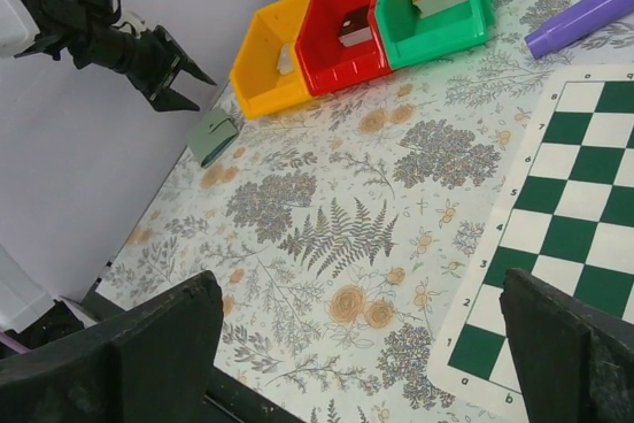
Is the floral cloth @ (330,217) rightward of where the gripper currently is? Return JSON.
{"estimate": false}
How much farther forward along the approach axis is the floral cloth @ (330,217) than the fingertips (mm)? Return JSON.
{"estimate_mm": 283}
